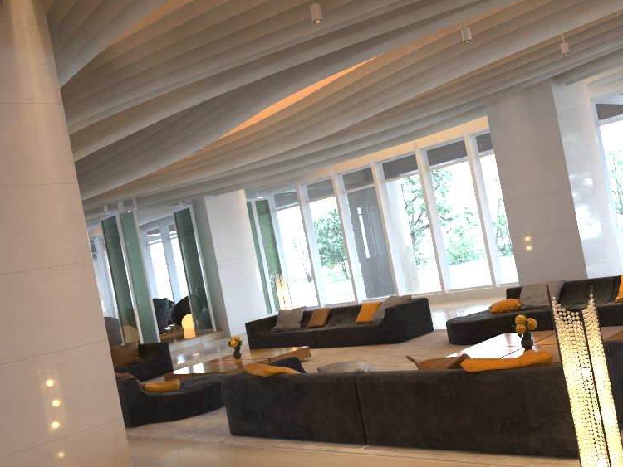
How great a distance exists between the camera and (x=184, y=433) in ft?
25.5

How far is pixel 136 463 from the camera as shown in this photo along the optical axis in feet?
22.8

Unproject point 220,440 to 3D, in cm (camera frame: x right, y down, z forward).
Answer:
(-87, 199, 713)

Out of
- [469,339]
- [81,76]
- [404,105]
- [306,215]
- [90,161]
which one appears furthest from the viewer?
[306,215]

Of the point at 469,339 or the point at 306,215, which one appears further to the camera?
the point at 306,215

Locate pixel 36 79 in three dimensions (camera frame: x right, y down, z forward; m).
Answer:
(-2.09, -1.18, 5.80)

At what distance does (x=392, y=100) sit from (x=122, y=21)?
565 cm

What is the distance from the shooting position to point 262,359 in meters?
10.8

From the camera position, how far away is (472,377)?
16.4ft

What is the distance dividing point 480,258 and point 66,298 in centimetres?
1153

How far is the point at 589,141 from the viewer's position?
12.0 metres

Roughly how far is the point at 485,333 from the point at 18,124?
6.32 metres

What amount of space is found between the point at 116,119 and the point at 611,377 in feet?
21.9

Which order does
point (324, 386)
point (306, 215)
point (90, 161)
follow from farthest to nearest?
point (306, 215), point (90, 161), point (324, 386)

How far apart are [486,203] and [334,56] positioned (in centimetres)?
842

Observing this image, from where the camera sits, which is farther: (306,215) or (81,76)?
(306,215)

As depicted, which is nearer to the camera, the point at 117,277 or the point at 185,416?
the point at 185,416

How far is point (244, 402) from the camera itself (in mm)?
6934

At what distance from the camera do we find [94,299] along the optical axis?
19.1ft

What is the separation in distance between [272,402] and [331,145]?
771 cm

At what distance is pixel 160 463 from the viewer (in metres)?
6.75

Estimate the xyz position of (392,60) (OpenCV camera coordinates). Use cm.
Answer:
(103, -221, 937)

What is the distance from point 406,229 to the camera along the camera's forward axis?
56.6 feet
